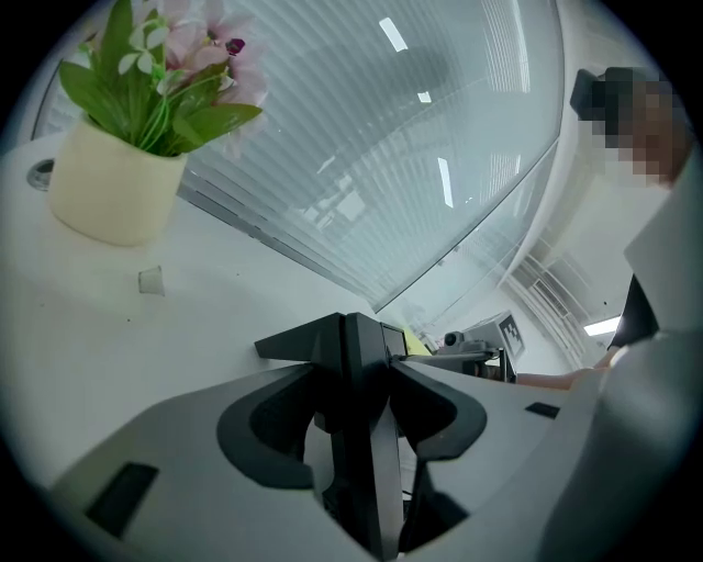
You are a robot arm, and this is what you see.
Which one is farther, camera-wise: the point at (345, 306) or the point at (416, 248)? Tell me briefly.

the point at (416, 248)

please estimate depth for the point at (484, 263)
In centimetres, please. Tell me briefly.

It's roughly 110.6 cm from the lens.

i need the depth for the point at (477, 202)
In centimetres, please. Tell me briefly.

Looks like 50.8 cm.

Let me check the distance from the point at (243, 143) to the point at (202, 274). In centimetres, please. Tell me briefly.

About 20.4 cm, straight-line.

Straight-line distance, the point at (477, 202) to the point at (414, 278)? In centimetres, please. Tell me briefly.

Close to 39.5 cm.

